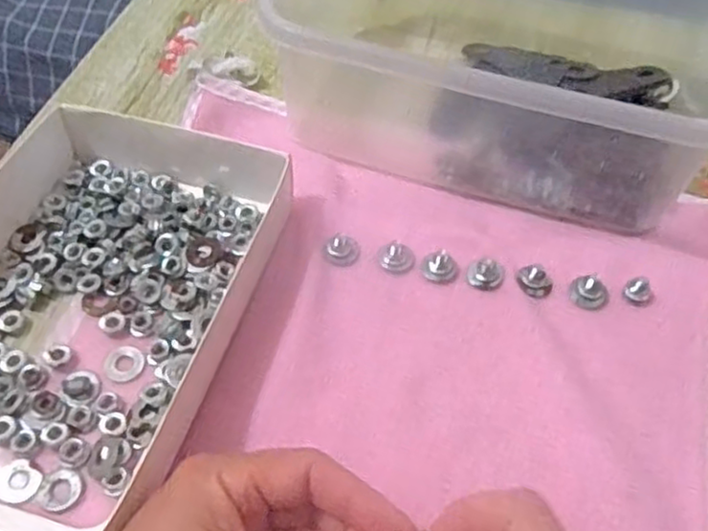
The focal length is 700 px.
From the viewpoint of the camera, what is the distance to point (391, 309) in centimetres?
34.3

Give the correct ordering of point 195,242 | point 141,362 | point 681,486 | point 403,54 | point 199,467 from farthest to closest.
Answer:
1. point 403,54
2. point 195,242
3. point 141,362
4. point 681,486
5. point 199,467

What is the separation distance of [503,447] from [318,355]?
9.2 cm

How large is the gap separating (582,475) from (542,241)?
0.124m

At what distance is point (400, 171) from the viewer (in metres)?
0.397

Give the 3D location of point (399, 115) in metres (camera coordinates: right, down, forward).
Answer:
(0.028, -0.091, 0.425)

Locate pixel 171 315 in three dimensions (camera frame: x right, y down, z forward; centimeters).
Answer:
(-8.7, 2.4, 33.5)

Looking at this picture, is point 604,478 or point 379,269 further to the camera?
point 379,269

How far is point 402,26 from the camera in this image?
0.491 meters

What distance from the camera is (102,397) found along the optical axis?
310 mm

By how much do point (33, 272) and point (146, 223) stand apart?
0.197 feet

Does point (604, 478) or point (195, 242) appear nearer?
point (604, 478)

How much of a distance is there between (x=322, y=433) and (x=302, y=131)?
0.189 m

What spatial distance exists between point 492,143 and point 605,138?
0.202ft

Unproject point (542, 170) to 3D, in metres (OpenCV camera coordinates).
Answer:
(0.104, -0.052, 0.388)

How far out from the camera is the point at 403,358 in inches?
12.88

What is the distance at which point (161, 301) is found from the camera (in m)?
0.339

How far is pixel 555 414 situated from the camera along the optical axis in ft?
1.008

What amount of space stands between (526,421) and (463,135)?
0.177 m

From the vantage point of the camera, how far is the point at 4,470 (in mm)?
293

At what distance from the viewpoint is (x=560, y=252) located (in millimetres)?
361

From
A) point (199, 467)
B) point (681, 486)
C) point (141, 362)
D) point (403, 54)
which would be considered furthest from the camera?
point (403, 54)

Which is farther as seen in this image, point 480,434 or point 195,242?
point 195,242
